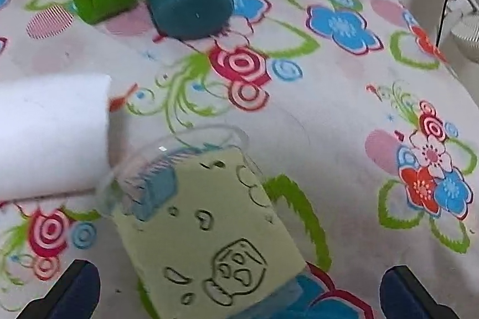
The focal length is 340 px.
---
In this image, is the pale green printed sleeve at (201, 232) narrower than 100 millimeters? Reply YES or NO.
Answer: YES.
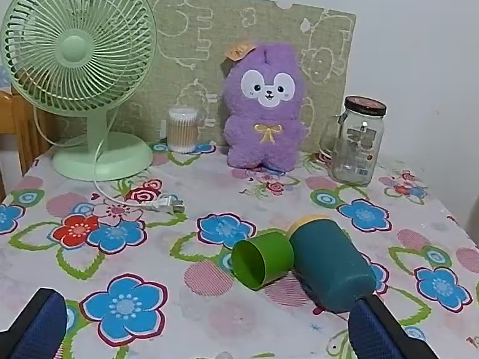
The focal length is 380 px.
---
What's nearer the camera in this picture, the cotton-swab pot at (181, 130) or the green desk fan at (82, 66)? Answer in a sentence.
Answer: Between the cotton-swab pot at (181, 130) and the green desk fan at (82, 66), the one that comes first in depth is the green desk fan.
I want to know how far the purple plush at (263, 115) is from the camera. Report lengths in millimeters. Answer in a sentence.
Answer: The distance between the lens and the purple plush at (263, 115) is 622 millimeters.
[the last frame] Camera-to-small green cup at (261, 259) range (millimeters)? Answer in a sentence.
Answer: The small green cup at (261, 259) has a depth from the camera of 407 millimeters.
